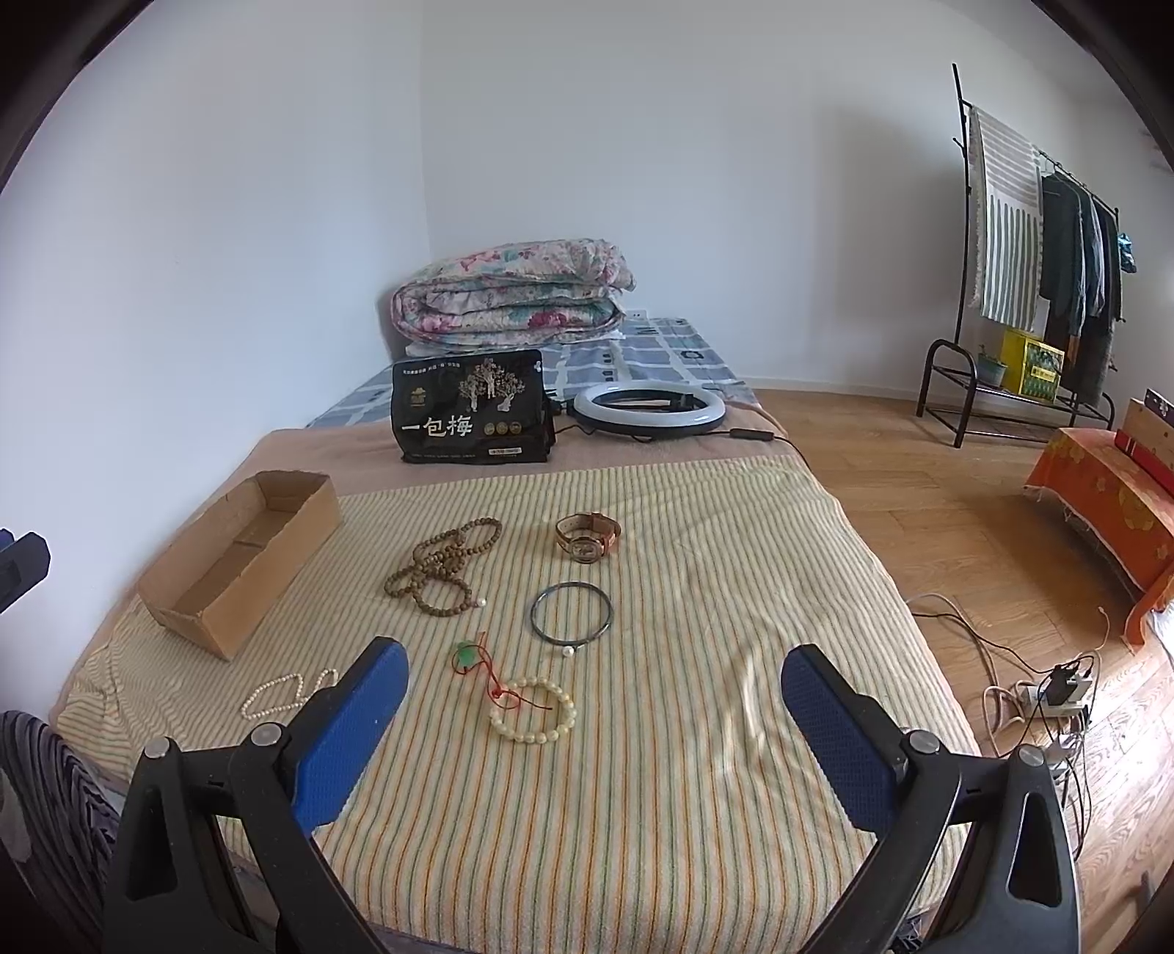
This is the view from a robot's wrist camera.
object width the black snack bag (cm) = 15
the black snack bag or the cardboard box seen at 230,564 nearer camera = cardboard box
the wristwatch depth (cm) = 43
